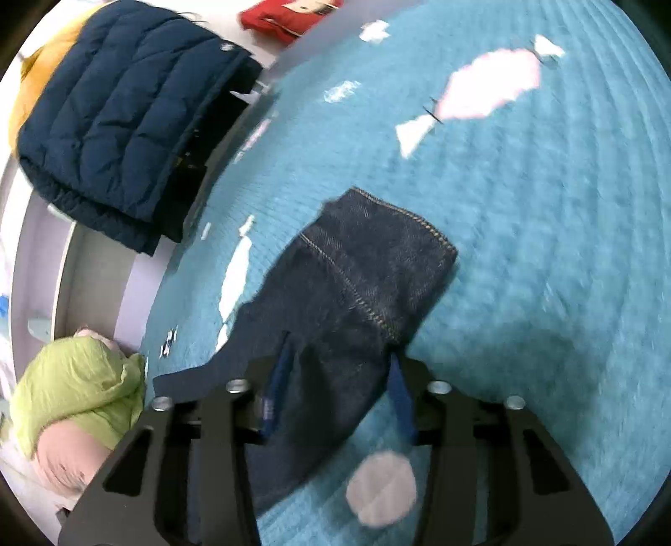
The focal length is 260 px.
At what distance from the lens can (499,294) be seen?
106 mm

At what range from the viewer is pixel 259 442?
0.215 feet

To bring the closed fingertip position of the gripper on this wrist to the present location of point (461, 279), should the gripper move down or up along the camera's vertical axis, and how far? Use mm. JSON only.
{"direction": "up", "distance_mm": 35}

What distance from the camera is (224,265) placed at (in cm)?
36.6

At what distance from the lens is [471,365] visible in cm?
10.2

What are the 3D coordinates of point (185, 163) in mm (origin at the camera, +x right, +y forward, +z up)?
(-394, 555, 298)

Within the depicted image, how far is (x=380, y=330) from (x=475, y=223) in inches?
3.17

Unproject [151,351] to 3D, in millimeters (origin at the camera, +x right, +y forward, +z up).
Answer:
(-556, 619, -227)

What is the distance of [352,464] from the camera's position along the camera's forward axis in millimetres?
118

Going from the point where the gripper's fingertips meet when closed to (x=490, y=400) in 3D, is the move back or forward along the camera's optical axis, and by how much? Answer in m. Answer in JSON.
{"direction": "back", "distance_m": 0.040}

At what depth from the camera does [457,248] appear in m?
0.131

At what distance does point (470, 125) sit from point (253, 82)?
72.2 centimetres

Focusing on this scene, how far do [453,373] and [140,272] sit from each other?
1026 millimetres

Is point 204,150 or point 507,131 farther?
point 204,150

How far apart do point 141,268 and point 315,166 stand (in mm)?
851

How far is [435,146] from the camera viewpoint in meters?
0.170

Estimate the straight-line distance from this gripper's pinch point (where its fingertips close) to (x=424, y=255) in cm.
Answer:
6.8

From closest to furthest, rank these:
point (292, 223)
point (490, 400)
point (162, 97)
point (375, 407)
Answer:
point (490, 400)
point (375, 407)
point (292, 223)
point (162, 97)

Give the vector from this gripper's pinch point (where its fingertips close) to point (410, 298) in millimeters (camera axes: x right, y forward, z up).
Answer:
(39, 1, 25)

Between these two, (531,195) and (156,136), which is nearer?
(531,195)

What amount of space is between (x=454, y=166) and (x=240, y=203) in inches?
15.44

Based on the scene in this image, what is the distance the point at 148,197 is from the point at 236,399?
62.7cm

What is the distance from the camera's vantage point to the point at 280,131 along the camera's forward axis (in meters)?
0.475

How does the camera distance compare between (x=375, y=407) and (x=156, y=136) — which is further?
(x=156, y=136)

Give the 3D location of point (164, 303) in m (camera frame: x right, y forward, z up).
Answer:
(-0.500, 0.642, -0.080)

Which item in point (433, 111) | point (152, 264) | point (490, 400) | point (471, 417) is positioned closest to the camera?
point (471, 417)

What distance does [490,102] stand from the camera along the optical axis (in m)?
0.145
